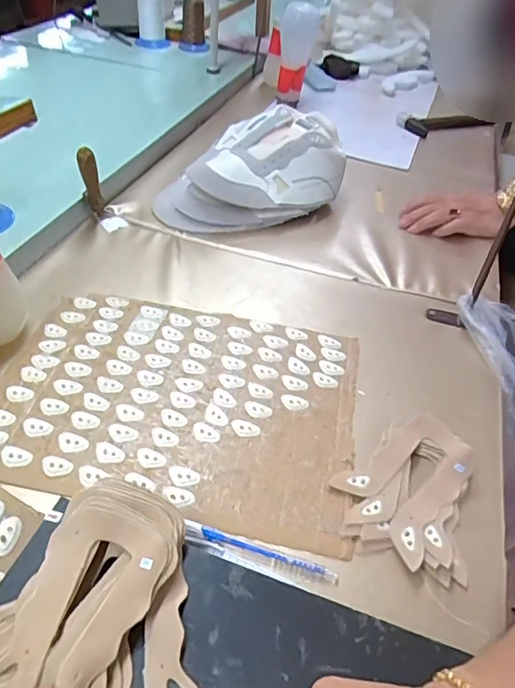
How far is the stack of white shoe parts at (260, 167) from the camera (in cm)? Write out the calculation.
Edge pixels: (157, 219), (336, 129)
Actual span ≈ 27.9 cm
Span in the image = √((336 - 157)² + (219 - 129)²) = 200 px
Focal length ≈ 520 px
Depth = focal length × actual span / span in the image = 520 × 27.9 / 200 = 72.5 cm
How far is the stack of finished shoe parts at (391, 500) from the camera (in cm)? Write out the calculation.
Edge pixels: (413, 417), (413, 573)
Actual span ≈ 12.6 cm
Span in the image = 573 - 417 = 156 px
Depth = focal length × actual span / span in the image = 520 × 12.6 / 156 = 42.0 cm
